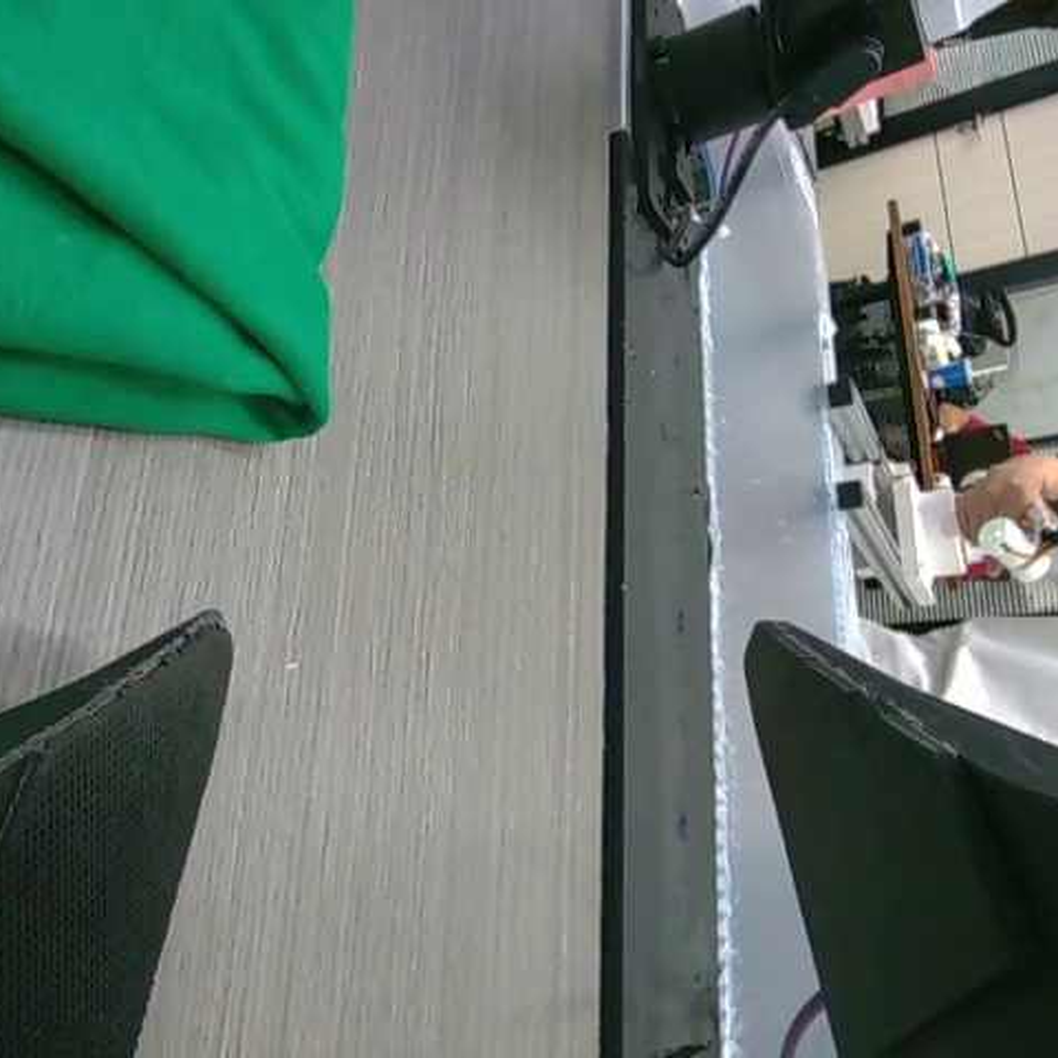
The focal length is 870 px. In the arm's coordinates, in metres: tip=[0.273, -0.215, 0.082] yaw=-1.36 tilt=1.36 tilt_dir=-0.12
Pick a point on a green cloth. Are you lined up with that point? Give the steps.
Green cloth: at (76, 199)
Going straight down, the gripper lands at: (209, 673)
Offset right in the picture ≈ -0.058 m
Offset up in the picture ≈ 0.074 m
Picture right, in the arm's axes = (cos(yaw), sin(yaw)) = (cos(-1.36), sin(-1.36)) = (0.209, -0.978)
Picture up, in the arm's axes = (-sin(yaw), cos(yaw)) = (0.978, 0.209)
Move = offset right × picture right + offset up × picture up = -0.058 × (0.209, -0.978) + 0.074 × (0.978, 0.209) = (0.060, 0.072) m
Goal = tip + move = (0.273, -0.215) + (0.060, 0.072) = (0.333, -0.143) m
Length of the move = √(0.060² + 0.072²) = 0.094 m
Lined up (within 0.02 m)? 0.094 ≥ 0.02, so no
